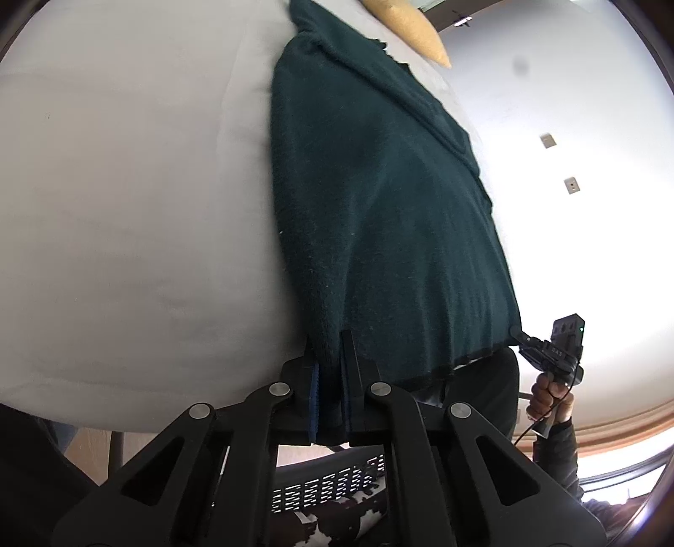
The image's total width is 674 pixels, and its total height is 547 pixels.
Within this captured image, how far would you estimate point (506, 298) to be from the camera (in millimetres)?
371

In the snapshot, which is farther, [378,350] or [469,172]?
[469,172]

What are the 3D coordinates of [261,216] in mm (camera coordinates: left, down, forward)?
(38, -32, 136)

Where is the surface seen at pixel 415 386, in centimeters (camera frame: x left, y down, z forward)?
(-5.9, 7.7, 16.4)

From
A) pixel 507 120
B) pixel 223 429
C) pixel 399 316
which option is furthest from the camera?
pixel 507 120

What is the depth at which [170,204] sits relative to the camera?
0.106m

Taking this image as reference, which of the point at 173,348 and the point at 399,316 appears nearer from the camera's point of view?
the point at 173,348

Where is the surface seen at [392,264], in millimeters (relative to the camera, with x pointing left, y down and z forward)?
(-44, -8, 181)

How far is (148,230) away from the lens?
3.82 inches

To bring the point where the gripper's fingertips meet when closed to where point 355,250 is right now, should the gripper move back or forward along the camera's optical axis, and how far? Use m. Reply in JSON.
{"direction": "forward", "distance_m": 0.032}

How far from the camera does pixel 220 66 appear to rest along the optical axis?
0.137 metres

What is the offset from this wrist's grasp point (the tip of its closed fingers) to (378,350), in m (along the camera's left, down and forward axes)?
(-0.030, 0.011, 0.024)

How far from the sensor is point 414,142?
273 millimetres

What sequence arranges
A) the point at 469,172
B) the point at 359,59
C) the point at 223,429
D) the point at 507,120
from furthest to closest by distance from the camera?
the point at 507,120 → the point at 469,172 → the point at 359,59 → the point at 223,429

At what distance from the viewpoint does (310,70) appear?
7.27 inches

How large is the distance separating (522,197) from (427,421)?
78.39 inches

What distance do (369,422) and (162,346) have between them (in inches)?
3.47

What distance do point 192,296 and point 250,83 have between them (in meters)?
0.160

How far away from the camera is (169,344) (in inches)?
3.73

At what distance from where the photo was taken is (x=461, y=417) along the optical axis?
6.5cm

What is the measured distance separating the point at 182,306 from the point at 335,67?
27.3cm

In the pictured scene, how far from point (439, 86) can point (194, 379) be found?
3.370 ft

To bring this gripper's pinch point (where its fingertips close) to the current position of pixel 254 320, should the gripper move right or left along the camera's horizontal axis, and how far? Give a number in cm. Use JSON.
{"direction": "left", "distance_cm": 3.7}

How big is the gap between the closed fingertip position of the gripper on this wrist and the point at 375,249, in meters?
0.075

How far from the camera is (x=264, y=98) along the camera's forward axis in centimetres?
15.3

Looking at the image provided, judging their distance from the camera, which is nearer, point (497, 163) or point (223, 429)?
point (223, 429)

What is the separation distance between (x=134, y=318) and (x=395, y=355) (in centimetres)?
15.0
